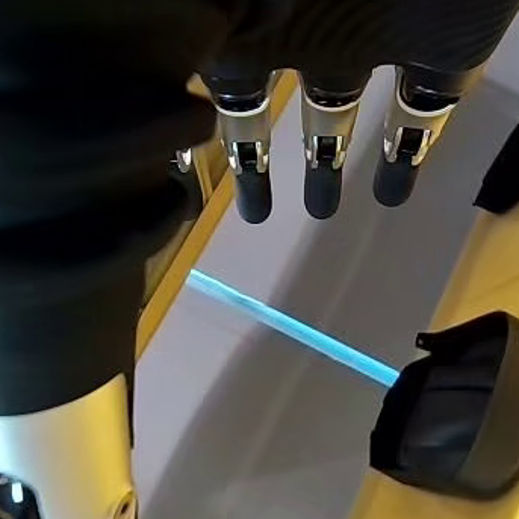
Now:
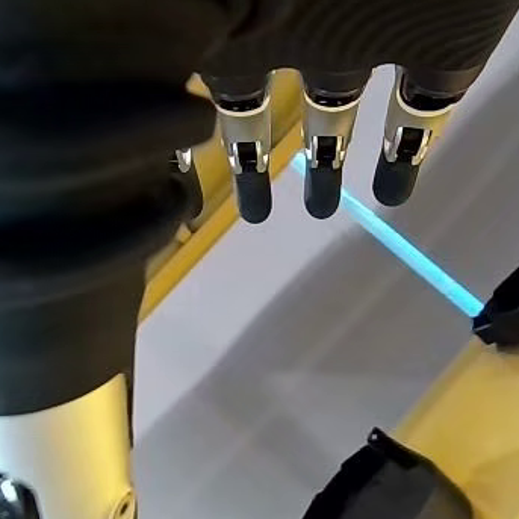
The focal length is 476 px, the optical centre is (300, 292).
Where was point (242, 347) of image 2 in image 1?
[176, 471]
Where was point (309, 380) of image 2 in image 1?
[248, 488]
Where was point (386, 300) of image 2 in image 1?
[305, 390]
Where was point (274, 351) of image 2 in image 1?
[208, 467]
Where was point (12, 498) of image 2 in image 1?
on the gripper
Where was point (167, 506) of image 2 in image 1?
out of view
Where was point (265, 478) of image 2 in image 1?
out of view
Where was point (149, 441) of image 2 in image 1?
out of view
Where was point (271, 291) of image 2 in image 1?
[194, 407]
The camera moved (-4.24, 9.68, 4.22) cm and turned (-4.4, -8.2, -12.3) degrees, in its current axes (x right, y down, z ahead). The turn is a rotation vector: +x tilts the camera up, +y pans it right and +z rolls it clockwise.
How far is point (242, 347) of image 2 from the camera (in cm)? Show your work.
Same point in image 1: (176, 471)
Lens distortion: small
With the camera's turn undone = (176, 471) rotated by (4.4, 8.2, 12.3) degrees = (219, 404)
Shift in y = 404 − 347 = 57 px
Pixels from centre = 404 − 292 = 112 px
Depth = (focal length × move down − pixels from centre × move ahead) / shift = (476 × 9.68 − 112 × 4.22) / 57 = (4607.68 − 472.64) / 57 = 4135.04 / 57 = 72.5 cm
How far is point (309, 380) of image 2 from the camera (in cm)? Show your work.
Same point in image 1: (248, 488)
Lens distortion: small
With the camera's turn undone = (248, 488) rotated by (4.4, 8.2, 12.3) degrees = (281, 437)
Shift in y = 437 − 380 = 57 px
Pixels from centre = 437 − 292 = 145 px
Depth = (focal length × move down − pixels from centre × move ahead) / shift = (476 × 9.68 − 145 × 4.22) / 57 = (4607.68 − 611.9) / 57 = 3995.78 / 57 = 70.1 cm
